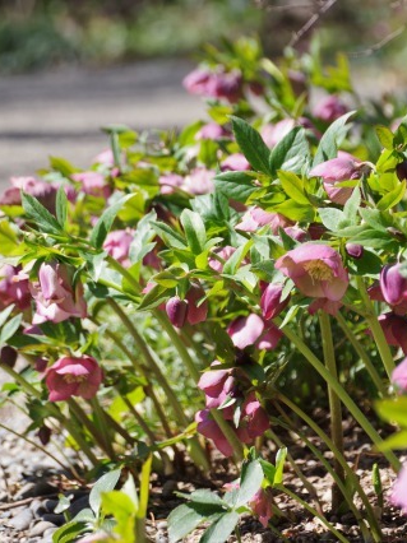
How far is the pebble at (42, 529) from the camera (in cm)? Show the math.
Edges: (31, 534), (51, 522)
Physical size ≈ 1.9 cm
Apparent size = sqrt((51 - 31)^2 + (534 - 522)^2) = 23 px
Focal length ≈ 2000 px
Depth = focal length * physical size / apparent size = 2000 * 1.9 / 23 = 165.2 cm
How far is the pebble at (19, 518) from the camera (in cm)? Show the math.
Edges: (10, 527), (31, 511)
Physical size ≈ 2.2 cm
Apparent size = sqrt((31 - 10)^2 + (527 - 511)^2) = 26 px
Depth = focal length * physical size / apparent size = 2000 * 2.2 / 26 = 169.2 cm
